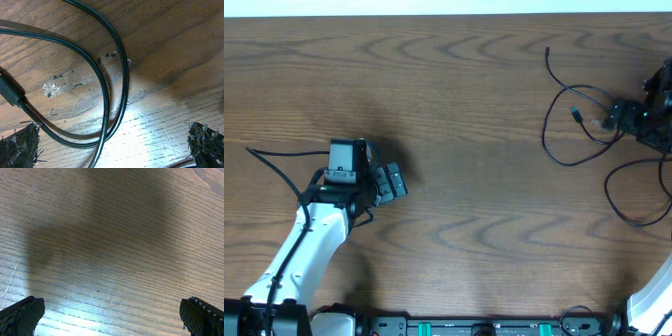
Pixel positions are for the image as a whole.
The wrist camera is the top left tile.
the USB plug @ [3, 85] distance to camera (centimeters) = 13.5
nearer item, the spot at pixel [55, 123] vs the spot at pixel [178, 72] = spot at pixel [178, 72]
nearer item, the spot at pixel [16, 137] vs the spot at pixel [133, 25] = spot at pixel [16, 137]
